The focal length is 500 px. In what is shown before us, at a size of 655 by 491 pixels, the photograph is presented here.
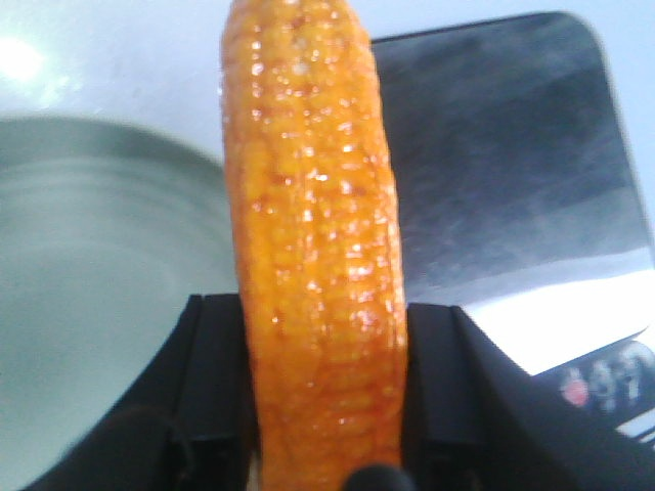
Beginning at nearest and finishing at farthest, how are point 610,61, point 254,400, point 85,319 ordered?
1. point 254,400
2. point 85,319
3. point 610,61

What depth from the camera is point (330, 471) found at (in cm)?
8.9

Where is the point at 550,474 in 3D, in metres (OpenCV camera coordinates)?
(0.028, 0.031, 0.063)

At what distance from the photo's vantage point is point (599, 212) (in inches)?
8.35

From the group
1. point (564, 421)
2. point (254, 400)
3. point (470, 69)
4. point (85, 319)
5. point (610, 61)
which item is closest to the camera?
point (564, 421)

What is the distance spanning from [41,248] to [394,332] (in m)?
0.14

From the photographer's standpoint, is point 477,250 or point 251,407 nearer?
point 251,407

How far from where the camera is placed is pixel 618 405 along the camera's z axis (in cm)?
21.9

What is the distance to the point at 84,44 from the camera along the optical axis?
201 millimetres

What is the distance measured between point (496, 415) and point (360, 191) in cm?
4.3

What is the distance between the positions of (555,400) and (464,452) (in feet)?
0.05

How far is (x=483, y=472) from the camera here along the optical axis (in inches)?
3.05

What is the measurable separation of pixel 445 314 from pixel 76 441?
0.14 m

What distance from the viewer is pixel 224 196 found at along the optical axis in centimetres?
18.9

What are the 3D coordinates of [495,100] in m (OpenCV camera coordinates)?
(0.068, -0.049, 0.204)

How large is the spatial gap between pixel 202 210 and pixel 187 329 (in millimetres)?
102

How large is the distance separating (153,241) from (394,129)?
0.330 ft

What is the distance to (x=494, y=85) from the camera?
0.20m

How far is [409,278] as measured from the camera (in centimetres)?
18.5

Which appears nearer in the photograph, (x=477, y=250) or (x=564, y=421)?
(x=564, y=421)

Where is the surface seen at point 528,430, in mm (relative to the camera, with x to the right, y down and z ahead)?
(27, 28, 68)

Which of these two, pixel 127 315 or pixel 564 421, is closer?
pixel 564 421

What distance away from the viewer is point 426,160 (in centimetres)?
19.2
